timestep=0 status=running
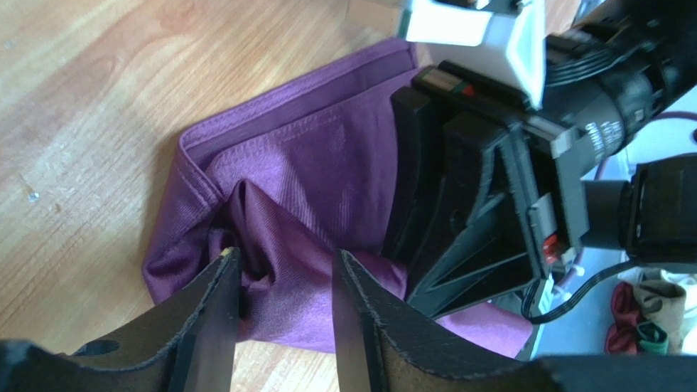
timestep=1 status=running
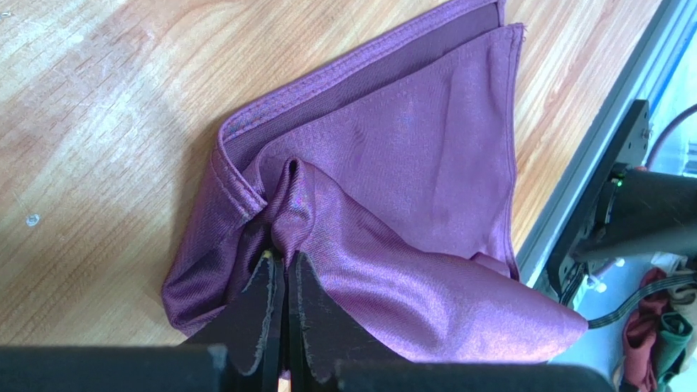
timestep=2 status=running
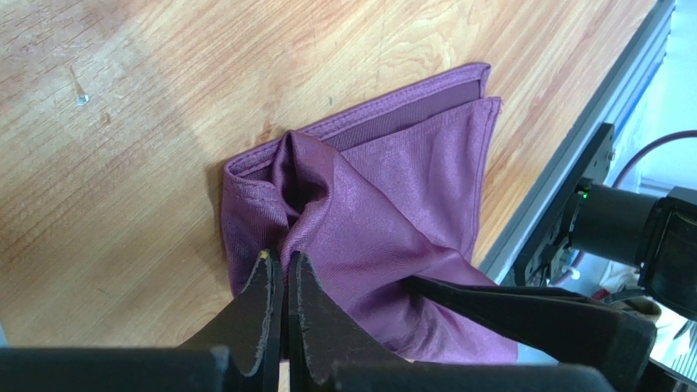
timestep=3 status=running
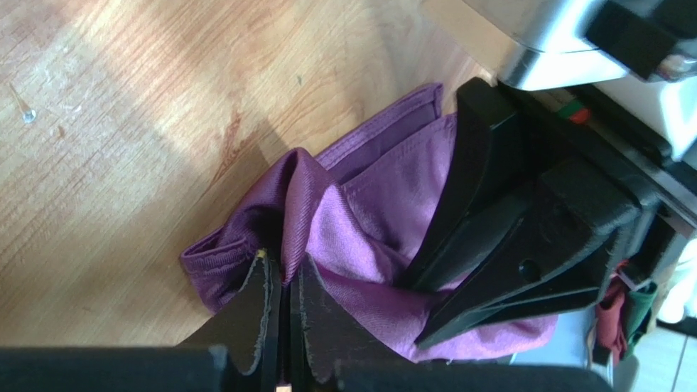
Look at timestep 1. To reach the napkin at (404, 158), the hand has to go right.
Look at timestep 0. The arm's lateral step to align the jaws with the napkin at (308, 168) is one centimetre to the right.
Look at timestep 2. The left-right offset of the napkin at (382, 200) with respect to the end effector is four centimetres to the right.
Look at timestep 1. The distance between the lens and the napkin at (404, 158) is twenty centimetres.
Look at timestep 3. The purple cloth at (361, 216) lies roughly six centimetres from the fingertips.
